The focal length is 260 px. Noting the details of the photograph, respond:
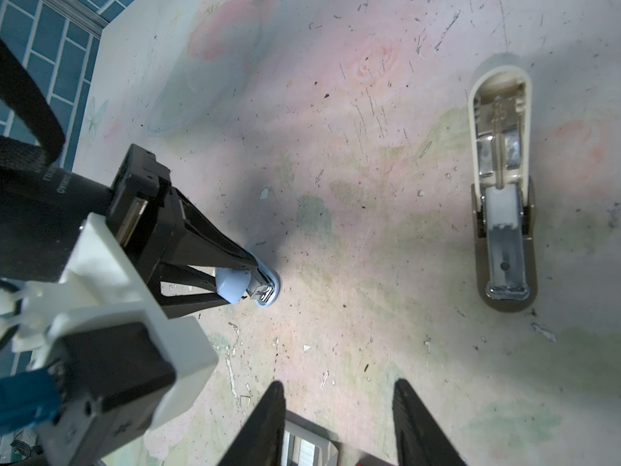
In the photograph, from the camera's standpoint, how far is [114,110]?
0.524 m

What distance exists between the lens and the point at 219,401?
0.802 ft

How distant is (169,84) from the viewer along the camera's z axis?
415mm

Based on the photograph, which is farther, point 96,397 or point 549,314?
point 549,314

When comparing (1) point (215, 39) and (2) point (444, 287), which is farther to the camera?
(1) point (215, 39)

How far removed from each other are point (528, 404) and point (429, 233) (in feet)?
0.323

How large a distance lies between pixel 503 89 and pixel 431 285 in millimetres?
103

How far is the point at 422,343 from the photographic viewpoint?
0.509 feet

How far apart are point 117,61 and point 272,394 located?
69.3 cm

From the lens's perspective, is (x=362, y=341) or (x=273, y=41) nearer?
(x=362, y=341)

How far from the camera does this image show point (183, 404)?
9.5 cm

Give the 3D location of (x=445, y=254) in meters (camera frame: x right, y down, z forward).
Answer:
(0.085, 0.013, 0.157)

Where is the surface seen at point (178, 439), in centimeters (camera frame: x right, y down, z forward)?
(-13.0, 19.3, 26.7)

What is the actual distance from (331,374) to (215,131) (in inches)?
11.00

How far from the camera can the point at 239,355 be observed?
0.240 m

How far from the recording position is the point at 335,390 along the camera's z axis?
18.2 centimetres

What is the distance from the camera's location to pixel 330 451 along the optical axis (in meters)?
0.176

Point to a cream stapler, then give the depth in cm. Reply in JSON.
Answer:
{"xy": [500, 193], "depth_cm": 13.0}
